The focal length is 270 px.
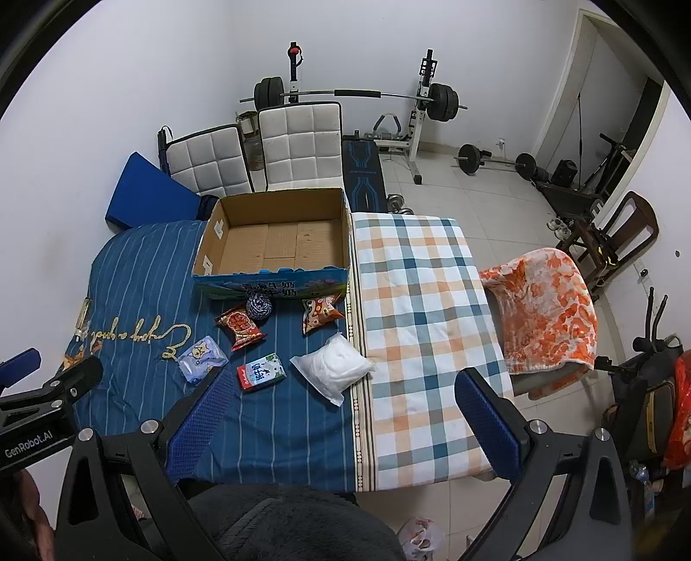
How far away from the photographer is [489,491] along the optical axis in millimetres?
871

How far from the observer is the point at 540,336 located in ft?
1.945

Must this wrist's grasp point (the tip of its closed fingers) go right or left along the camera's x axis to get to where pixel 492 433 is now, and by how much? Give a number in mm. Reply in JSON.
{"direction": "right", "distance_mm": 53}

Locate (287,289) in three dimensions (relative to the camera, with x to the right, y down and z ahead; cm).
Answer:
(-11.8, -0.6, 56.1)

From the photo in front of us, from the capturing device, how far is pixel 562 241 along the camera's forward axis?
165.2 centimetres

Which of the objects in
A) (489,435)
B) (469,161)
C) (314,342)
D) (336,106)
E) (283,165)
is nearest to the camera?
(489,435)

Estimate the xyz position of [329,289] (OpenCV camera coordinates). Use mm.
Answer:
(-30, -7, 569)

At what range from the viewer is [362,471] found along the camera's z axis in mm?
411

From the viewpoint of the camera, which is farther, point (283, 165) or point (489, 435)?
point (283, 165)

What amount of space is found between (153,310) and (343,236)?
1.751 feet

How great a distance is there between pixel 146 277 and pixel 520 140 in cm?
322.8

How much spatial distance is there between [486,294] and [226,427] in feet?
2.809

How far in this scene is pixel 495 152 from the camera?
221.0 centimetres

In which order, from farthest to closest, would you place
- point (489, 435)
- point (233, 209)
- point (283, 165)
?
point (283, 165)
point (233, 209)
point (489, 435)

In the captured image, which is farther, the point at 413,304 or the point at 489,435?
the point at 413,304

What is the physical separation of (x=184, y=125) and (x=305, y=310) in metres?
1.274

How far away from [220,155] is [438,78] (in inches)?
75.28

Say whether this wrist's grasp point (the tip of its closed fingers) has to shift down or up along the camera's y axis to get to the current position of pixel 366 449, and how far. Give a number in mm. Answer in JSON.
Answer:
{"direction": "down", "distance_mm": 258}

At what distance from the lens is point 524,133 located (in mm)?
1936

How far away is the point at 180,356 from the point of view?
1.582ft

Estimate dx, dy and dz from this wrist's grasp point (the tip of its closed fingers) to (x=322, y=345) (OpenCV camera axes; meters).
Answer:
(-0.045, 0.073, 0.420)

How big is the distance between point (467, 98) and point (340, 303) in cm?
240.3

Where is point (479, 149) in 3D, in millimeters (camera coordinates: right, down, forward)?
(1418, -1493, 2213)

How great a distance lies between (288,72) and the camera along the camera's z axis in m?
1.561

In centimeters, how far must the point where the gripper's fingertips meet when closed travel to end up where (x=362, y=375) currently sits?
37.5

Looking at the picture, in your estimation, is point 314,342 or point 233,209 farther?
point 233,209

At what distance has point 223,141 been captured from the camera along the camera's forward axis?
0.946m
